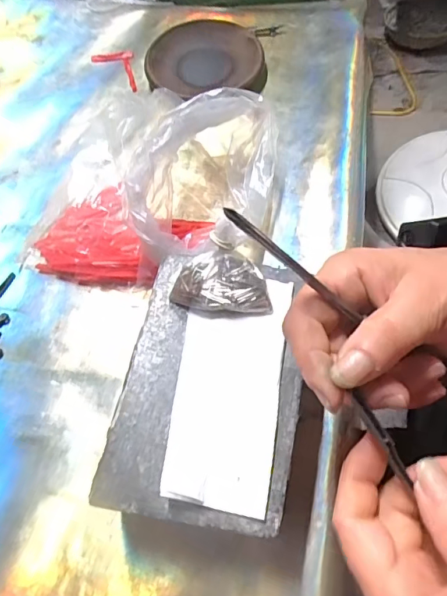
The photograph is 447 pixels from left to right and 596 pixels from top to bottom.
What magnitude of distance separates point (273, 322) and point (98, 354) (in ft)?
0.456

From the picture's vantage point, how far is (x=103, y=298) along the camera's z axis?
33.9 centimetres

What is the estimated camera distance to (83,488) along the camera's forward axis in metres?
0.280

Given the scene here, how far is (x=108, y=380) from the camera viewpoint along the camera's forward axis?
0.312m

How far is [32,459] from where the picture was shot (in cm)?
28.9

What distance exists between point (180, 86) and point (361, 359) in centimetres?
35.6

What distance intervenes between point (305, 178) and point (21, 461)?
30.7 cm

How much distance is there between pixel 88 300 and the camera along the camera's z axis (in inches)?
13.32

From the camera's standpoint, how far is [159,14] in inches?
19.29

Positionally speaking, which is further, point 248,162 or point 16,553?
point 248,162

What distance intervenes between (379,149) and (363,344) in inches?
40.60

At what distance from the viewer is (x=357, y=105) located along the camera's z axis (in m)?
0.410

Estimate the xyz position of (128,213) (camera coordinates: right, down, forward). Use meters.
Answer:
(-0.065, -0.058, 0.302)

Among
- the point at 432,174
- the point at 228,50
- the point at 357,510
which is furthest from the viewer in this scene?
the point at 432,174

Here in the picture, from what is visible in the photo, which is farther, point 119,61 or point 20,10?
point 20,10

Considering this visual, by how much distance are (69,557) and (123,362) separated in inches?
4.82

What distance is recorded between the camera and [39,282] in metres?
0.349

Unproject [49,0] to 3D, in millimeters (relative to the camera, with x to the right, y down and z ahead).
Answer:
(-207, -354, 525)

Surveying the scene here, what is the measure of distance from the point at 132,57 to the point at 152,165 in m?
0.220

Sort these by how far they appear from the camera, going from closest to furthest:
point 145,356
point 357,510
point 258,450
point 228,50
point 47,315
point 357,510, point 258,450, point 145,356, point 47,315, point 228,50

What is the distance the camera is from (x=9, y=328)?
0.332 metres

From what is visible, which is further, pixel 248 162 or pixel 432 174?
pixel 432 174

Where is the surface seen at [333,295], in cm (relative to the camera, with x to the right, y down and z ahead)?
(5.2, -0.1, 20.8)
